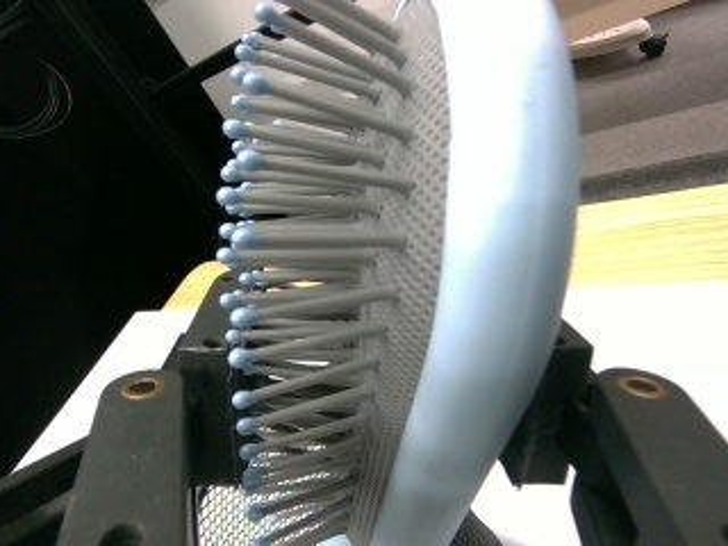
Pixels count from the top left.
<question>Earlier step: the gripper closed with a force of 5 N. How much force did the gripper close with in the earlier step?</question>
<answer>The gripper closed with a force of 5 N.</answer>
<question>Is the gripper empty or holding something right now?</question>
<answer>Holding something</answer>
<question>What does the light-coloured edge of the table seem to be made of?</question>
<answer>Wood</answer>
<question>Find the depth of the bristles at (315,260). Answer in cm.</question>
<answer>7.9 centimetres</answer>
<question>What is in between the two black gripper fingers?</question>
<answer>A pale blue hairbrush is between the gripper fingers.</answer>
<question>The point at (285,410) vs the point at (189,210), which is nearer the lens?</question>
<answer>the point at (285,410)</answer>
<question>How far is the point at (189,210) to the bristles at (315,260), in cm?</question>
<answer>150.6 centimetres</answer>
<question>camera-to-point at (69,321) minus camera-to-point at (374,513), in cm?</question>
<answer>113.8 centimetres</answer>
